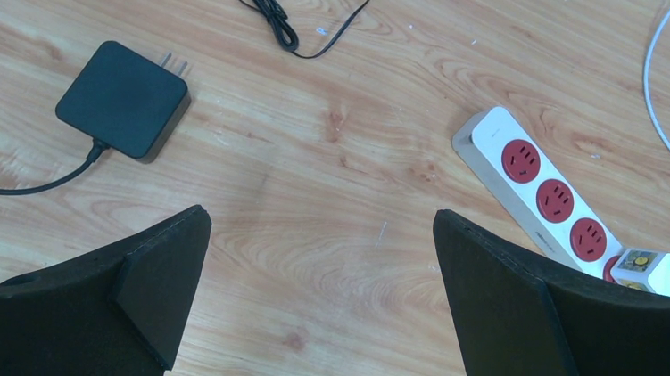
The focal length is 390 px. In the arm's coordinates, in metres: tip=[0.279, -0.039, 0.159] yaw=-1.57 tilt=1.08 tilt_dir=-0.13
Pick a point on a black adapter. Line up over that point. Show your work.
Black adapter: pixel (124, 103)
Spot straight below the gripper: (276, 226)
Error right in the picture: about -0.106 m
Error up in the picture: about 0.075 m
Picture right, in the arm's axes = (cos(yaw), sin(yaw)) = (cos(-1.57), sin(-1.57)) = (0.001, -1.000)
Picture up, in the arm's axes = (-sin(yaw), cos(yaw)) = (1.000, 0.001)
Move = error right * picture right + error up * picture up = -0.106 * (0.001, -1.000) + 0.075 * (1.000, 0.001) = (0.075, 0.106) m
Target = tip + move = (0.279, -0.039) + (0.075, 0.106) = (0.354, 0.067) m
Length of the move = sqrt(0.075^2 + 0.106^2) = 0.130 m
Lined up already (within 0.02 m)? 0.130 >= 0.02, so no
